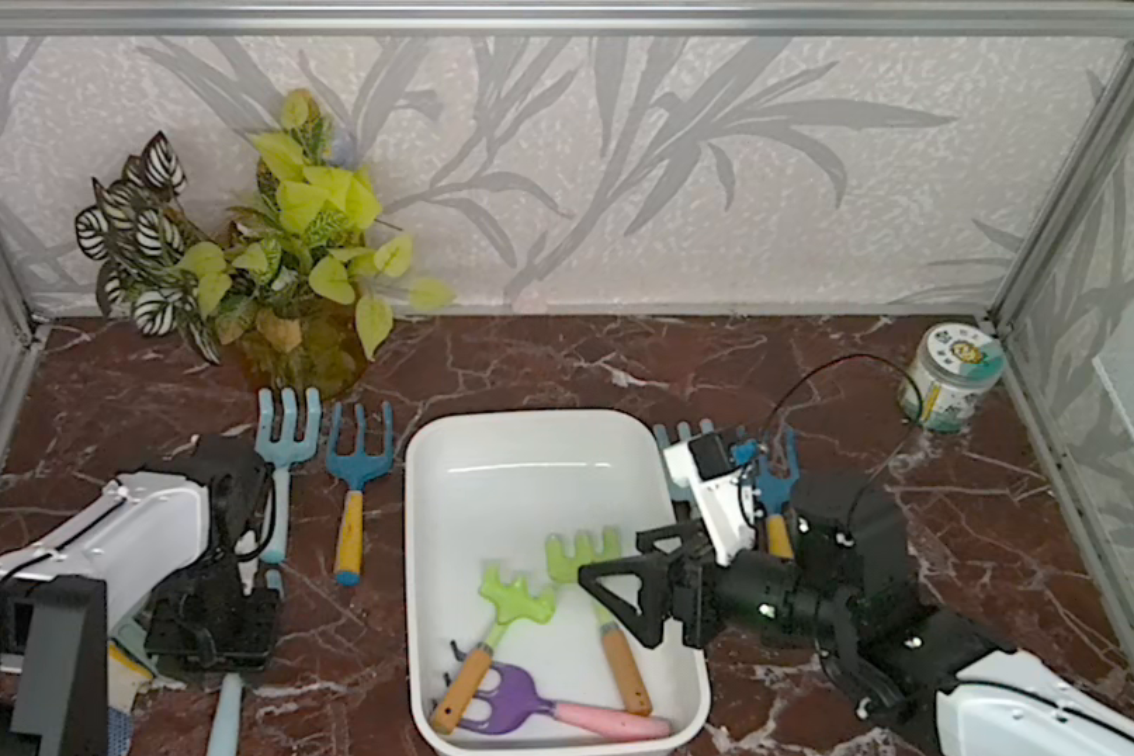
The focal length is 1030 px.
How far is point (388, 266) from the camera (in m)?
0.996
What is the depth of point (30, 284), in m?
1.224
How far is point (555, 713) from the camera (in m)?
0.901
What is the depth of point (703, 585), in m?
0.709
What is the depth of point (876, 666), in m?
0.626
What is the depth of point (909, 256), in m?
1.221
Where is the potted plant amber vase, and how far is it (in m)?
(295, 295), 1.008 m
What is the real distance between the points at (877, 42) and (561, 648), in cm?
66.3
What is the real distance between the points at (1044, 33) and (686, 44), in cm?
34.8
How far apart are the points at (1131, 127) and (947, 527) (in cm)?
44.0
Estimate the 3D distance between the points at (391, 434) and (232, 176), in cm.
32.9
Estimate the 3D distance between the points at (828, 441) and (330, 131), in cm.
62.0
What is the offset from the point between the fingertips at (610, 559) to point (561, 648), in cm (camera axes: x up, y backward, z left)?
-10.5, -15.2, 2.5
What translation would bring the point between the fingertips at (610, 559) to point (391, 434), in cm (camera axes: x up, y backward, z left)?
8.8, -30.8, 19.4
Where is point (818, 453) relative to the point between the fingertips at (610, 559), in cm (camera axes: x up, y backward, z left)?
6.9, -29.4, -26.2
